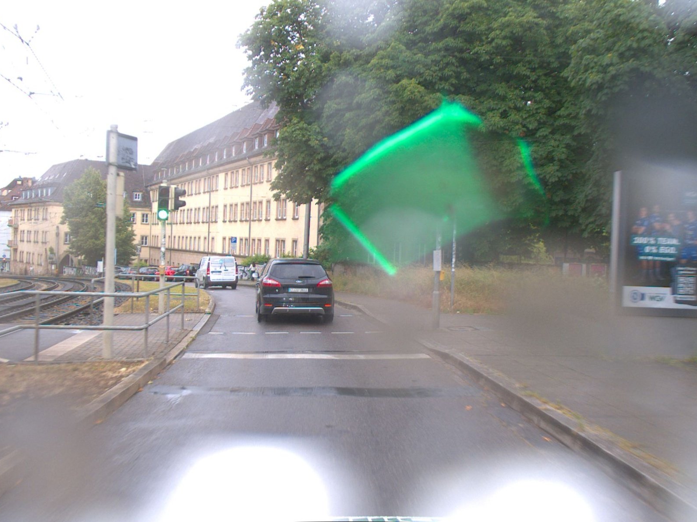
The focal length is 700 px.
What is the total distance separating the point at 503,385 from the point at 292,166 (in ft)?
89.1

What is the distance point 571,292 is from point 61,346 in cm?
1361

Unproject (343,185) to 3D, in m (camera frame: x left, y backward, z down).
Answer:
(0.29, -38.35, -3.92)

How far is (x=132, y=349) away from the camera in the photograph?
36.2 feet

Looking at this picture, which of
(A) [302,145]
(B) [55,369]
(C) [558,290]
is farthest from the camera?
(A) [302,145]

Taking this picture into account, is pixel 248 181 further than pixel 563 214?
Yes

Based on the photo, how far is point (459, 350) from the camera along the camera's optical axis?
10.8m

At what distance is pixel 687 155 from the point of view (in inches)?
838

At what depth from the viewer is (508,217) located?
3432 centimetres

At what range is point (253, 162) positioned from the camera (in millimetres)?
76798

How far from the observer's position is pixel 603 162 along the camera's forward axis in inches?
981

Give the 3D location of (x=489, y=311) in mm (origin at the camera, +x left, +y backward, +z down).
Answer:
(-3787, -18827, 1281)

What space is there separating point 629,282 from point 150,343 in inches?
298

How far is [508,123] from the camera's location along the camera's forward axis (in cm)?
3028

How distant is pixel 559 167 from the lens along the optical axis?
95.3 feet

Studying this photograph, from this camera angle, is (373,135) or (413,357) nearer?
(413,357)

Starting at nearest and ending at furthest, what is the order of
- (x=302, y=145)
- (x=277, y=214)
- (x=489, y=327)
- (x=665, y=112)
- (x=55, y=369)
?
(x=55, y=369)
(x=489, y=327)
(x=665, y=112)
(x=302, y=145)
(x=277, y=214)

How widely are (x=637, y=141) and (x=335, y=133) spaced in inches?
558

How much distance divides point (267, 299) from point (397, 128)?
15.2m

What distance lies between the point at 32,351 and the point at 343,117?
29.0m

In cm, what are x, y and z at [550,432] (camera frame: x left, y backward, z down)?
(-183, -637, 148)

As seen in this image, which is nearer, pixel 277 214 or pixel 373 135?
pixel 373 135

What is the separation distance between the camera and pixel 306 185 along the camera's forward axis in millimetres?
34947
